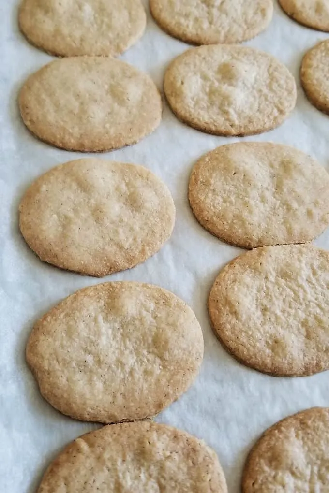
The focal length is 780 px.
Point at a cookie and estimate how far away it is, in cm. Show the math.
Pixel: (115, 352)
Endpoints: (30, 367), (202, 338)
Size in pixels = sqrt((202 - 30)^2 + (367 - 338)^2) = 174 px
Real size ≈ 6.8 cm
Distance = focal length * real size / size in pixels = 780 * 6.8 / 174 = 30.5 cm
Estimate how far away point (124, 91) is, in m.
0.37
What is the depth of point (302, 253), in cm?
33.2
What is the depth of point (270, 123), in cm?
37.1
